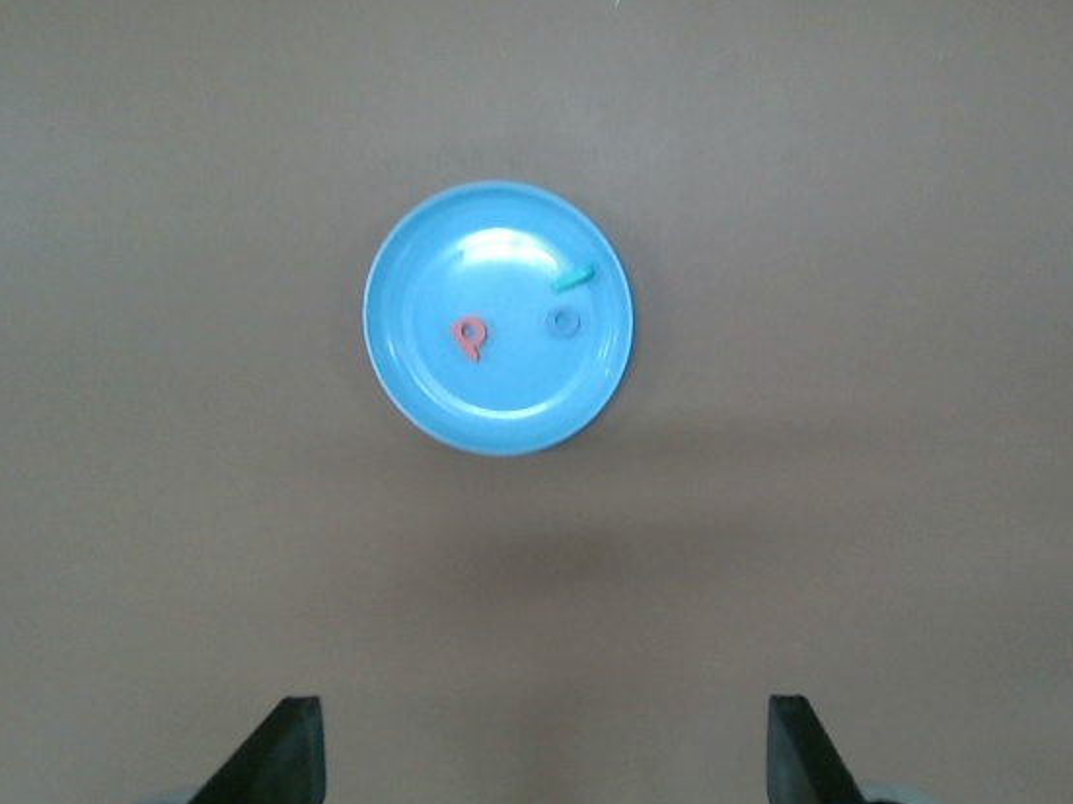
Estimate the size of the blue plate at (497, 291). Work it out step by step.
True size: about 19.8 cm
Edge pixels: (498, 182), (498, 454)
Size in the image = 454 - 182 = 272 px
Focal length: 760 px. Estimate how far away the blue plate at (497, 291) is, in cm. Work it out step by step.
Depth = focal length * true size / size in the image = 760 * 19.8 / 272 = 55.3 cm
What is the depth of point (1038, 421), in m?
0.58
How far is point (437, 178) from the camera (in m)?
0.55
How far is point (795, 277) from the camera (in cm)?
56.4
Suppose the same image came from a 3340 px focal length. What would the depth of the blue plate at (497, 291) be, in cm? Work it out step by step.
Depth = focal length * true size / size in the image = 3340 * 19.8 / 272 = 243.1 cm
